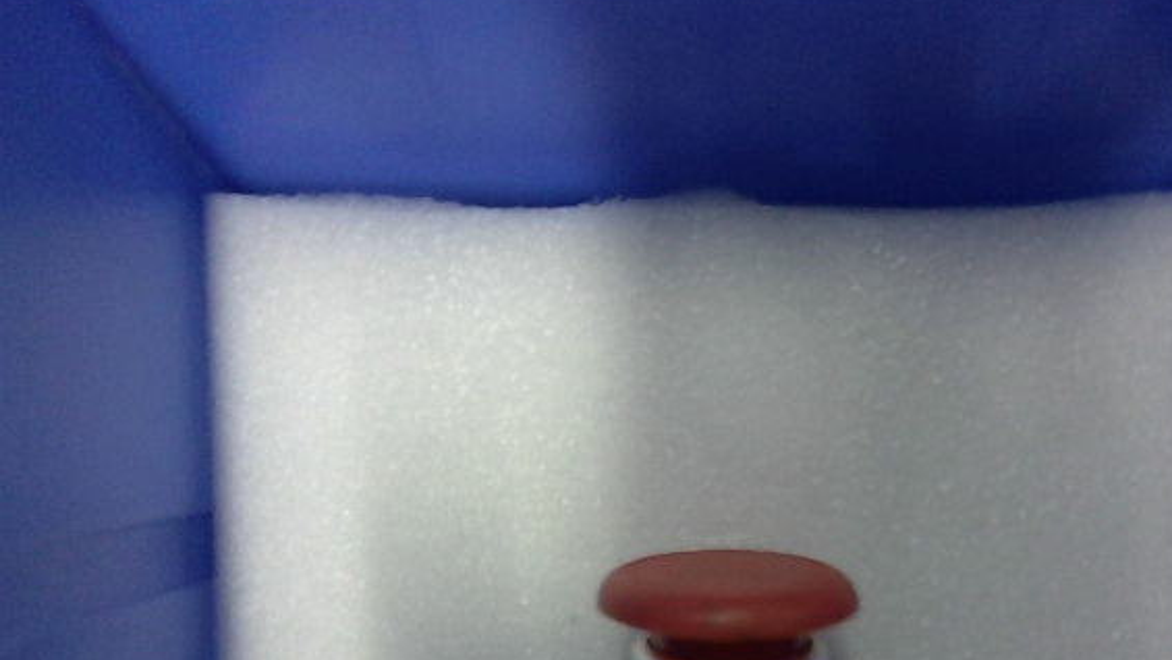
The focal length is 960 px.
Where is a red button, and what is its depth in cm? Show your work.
Position in the image: (739, 609)
Endpoints: (602, 609), (855, 609)
Span in pixels = 855 - 602 = 253 px
Real span ≈ 4.0 cm
Depth = focal length · real span / span in pixels = 960 · 4.0 / 253 = 15.2 cm
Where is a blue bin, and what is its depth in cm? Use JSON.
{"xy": [158, 90], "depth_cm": 14.6}
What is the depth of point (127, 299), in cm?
14.8
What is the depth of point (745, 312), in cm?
16.9
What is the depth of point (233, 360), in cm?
16.9
